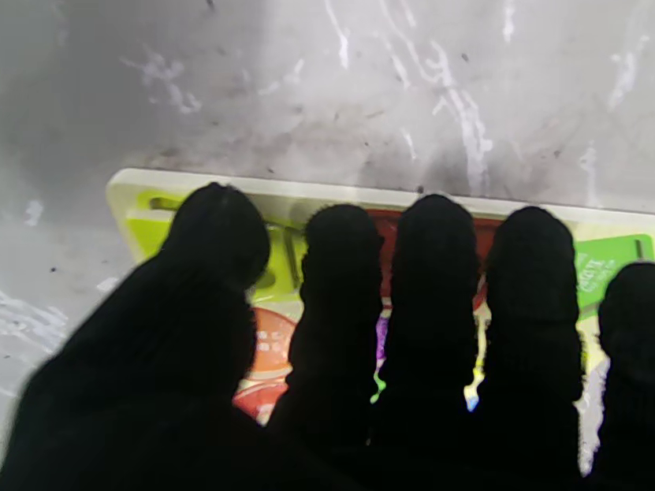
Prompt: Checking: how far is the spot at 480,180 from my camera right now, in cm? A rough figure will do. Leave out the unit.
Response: 12

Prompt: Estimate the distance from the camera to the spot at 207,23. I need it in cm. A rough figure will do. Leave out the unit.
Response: 9

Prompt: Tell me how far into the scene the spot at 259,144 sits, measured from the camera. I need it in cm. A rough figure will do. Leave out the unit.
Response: 11

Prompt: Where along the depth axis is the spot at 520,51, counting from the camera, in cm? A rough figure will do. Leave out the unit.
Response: 9

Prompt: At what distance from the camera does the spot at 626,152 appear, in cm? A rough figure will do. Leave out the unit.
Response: 10

